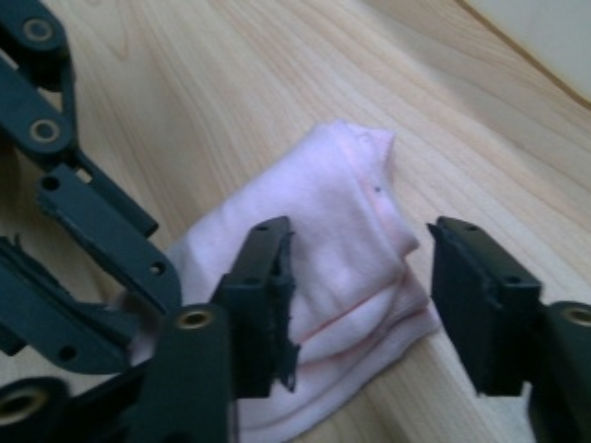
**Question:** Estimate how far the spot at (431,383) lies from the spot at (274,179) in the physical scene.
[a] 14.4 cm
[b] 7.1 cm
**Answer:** b

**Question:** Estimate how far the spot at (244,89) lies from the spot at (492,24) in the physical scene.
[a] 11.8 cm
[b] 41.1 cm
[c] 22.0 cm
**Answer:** a

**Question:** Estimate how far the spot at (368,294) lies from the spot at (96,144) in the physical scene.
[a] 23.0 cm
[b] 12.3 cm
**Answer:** b

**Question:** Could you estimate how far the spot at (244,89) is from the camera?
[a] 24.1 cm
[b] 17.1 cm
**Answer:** b

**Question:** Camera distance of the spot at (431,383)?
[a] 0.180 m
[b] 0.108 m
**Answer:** b

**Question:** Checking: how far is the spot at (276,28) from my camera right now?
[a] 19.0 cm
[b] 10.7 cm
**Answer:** a

